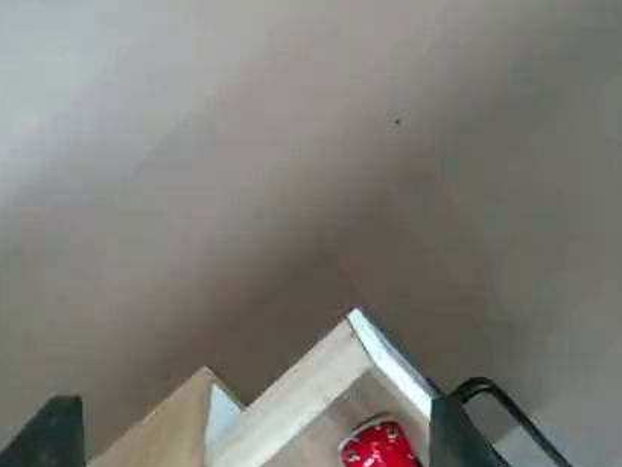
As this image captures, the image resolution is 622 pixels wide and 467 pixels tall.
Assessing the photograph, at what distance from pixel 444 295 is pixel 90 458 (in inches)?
13.64

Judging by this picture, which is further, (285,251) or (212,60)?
(285,251)

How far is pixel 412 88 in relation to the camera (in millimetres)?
483

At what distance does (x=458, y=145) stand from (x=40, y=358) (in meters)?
0.399

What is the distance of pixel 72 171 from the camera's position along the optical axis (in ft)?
1.545

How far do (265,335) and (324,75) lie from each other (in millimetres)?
226

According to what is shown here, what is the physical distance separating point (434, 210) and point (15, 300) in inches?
14.22

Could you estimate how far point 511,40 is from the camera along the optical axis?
1.583 ft

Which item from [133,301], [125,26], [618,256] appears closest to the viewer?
[125,26]

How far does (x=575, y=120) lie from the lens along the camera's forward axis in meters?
0.501

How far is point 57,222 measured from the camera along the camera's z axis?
1.569 feet

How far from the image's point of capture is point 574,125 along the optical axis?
19.76 inches

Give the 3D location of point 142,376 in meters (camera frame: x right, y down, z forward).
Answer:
(-0.147, 0.124, 0.512)

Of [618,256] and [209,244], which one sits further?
[618,256]

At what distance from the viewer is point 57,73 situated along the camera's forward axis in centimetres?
45.5

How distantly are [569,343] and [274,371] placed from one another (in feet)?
0.878

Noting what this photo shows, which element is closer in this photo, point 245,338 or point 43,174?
point 43,174

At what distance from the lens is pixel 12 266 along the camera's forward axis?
0.482 meters

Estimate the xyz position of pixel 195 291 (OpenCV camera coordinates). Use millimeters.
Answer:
(-99, 49, 501)

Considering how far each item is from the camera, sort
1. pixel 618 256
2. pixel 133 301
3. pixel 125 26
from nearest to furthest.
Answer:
pixel 125 26
pixel 133 301
pixel 618 256

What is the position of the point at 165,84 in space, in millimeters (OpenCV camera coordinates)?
(-117, -119, 464)

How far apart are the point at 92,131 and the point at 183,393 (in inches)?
9.06

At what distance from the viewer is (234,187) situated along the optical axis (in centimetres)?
48.6
